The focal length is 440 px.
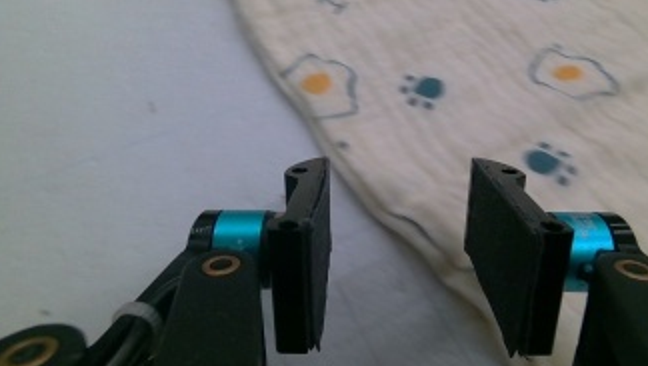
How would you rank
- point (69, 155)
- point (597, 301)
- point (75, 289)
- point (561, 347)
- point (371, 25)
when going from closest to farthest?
point (597, 301) < point (561, 347) < point (75, 289) < point (69, 155) < point (371, 25)

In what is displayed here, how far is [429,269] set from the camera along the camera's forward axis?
0.12 m

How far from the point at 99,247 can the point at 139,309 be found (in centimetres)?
6.2

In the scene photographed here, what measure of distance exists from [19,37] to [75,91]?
0.04 meters

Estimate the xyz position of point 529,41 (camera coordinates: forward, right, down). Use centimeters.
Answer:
(16.5, 8.2, -5.7)

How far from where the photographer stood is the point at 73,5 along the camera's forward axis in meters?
0.17

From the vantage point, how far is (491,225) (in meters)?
0.09

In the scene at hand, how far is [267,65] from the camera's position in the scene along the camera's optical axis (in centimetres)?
15.6

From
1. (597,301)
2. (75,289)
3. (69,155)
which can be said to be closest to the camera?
(597,301)

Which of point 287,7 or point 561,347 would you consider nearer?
point 561,347

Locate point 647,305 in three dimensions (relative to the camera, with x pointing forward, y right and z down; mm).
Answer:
(58, 46, 17)

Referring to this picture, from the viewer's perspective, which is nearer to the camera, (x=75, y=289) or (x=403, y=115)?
(x=75, y=289)

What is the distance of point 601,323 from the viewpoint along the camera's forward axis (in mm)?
64

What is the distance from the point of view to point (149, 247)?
0.12 metres

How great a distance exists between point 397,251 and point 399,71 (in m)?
0.07

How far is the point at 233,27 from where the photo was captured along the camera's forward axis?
6.56 inches

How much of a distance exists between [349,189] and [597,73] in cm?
10.9

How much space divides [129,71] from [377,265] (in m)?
0.11

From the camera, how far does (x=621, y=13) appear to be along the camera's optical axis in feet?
0.58

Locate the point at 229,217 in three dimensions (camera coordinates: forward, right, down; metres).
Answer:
(0.083, -0.018, 0.006)

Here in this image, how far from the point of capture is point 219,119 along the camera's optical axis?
143 millimetres

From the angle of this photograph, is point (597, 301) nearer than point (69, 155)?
Yes
